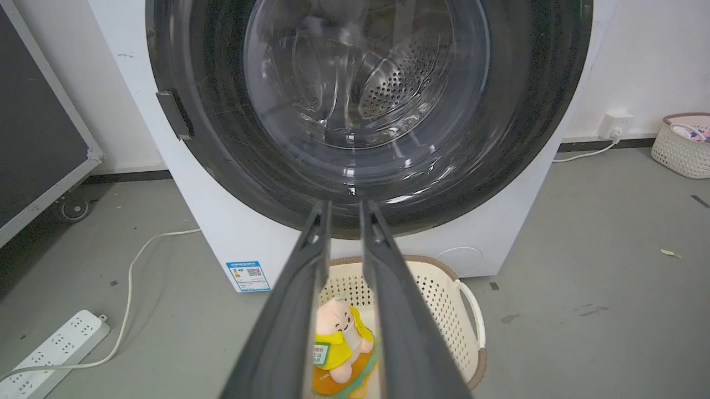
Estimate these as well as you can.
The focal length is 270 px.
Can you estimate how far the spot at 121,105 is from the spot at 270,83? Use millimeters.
867 millimeters
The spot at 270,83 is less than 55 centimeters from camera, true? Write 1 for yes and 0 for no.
1
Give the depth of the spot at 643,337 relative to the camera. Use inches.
20.1 inches
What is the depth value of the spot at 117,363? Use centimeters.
54.8 centimeters
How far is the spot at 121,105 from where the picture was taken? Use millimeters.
890 millimeters
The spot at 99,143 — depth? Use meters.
0.973 meters
